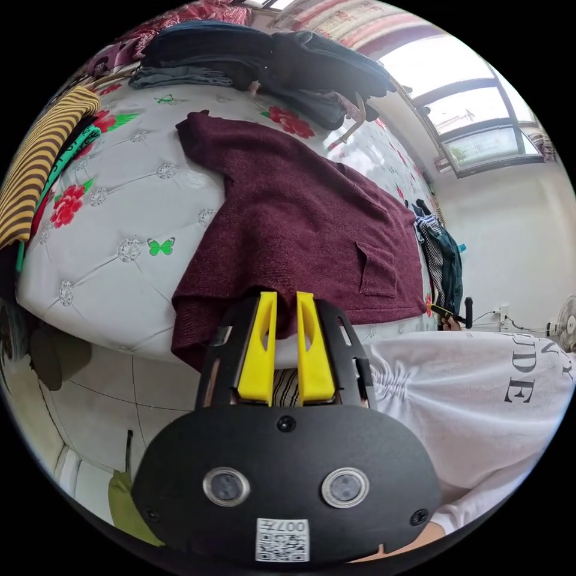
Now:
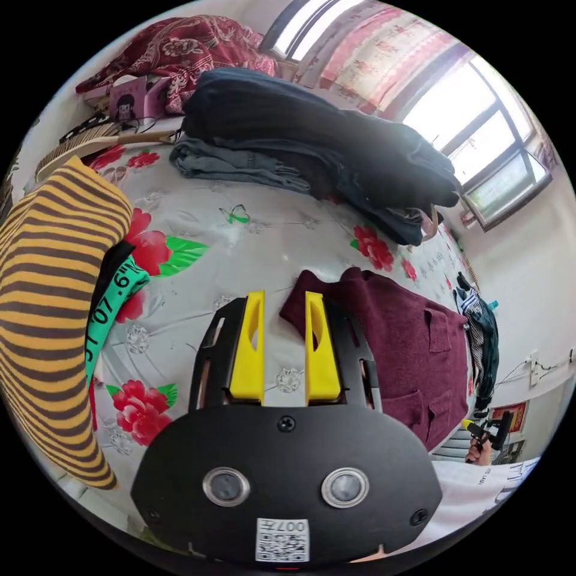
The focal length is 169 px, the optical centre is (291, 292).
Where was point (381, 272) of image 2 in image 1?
[292, 134]
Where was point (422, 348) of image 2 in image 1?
[337, 201]
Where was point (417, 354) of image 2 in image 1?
[328, 201]
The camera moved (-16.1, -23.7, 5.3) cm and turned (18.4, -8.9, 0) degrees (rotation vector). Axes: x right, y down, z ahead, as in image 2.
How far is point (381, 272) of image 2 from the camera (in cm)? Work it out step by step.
Match in image 1: (292, 134)
Lens distortion: too large to triangulate
Depth by eye: about 38.0 cm
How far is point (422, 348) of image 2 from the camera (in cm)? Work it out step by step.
Match in image 1: (337, 201)
Lens distortion: too large to triangulate
Depth by eye: about 33.3 cm
